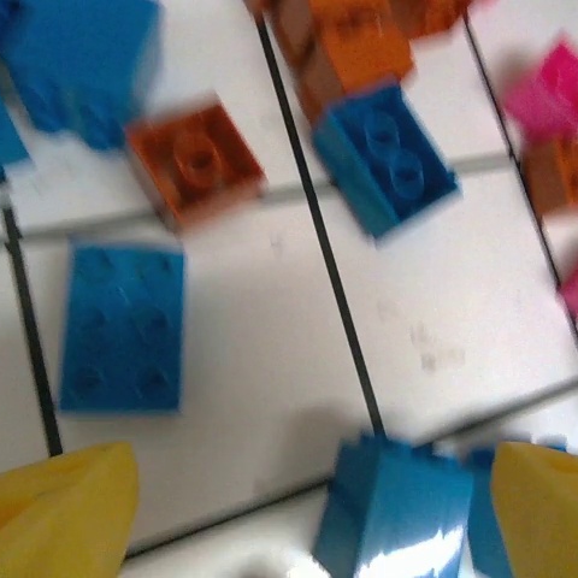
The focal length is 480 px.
**Question:** To get the blue brick near (122, 367) sharp after focusing on the orange-brown lego near (568, 174), would the focus have to move farther out?
A: yes B: no
**Answer:** B

**Question:** Were the photo printed and hung upside down on a wall, which of the orange-brown lego near (568, 174) or the blue brick near (122, 367) would be seen nearer the ceiling?
A: the blue brick B: the orange-brown lego
**Answer:** A

**Question:** If the blue lego near (373, 147) tows the orange-brown lego near (568, 174) behind it, which way is the pair heading in the image, left or right?
A: right B: left
**Answer:** B

**Question:** Which way, left or right, should the blue brick near (122, 367) be pushed, as seen from the camera, to bring it to the middle of the picture?
A: right B: left
**Answer:** A

**Question:** After a quarter turn counterclockwise, is the blue lego near (373, 147) above or below the blue brick near (122, 367)?
A: below B: above
**Answer:** B

**Question:** For which would a laser rangefinder at the camera measure a longer light flight time: the orange-brown lego near (568, 174) or the blue brick near (122, 367)?
A: the orange-brown lego B: the blue brick
**Answer:** A

